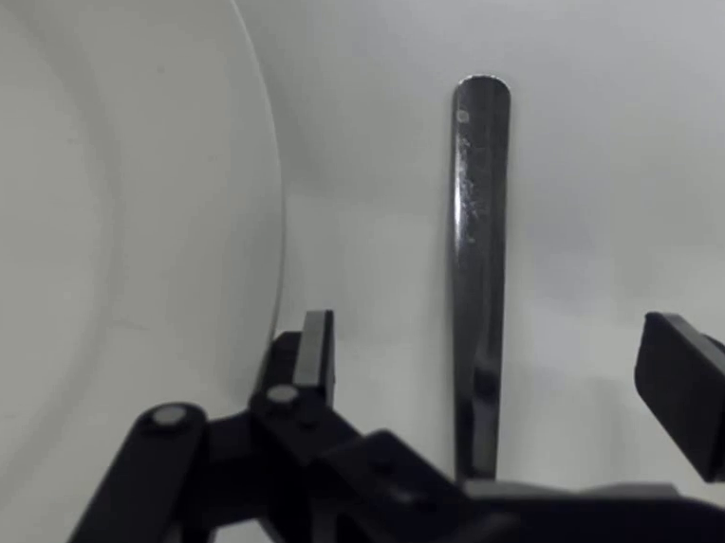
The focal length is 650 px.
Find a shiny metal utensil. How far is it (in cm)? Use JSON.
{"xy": [483, 94], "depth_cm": 18.2}
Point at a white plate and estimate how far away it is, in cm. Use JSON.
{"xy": [23, 217], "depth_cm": 16.3}
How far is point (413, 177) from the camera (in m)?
0.181
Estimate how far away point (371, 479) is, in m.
0.089
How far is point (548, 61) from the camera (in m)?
0.186
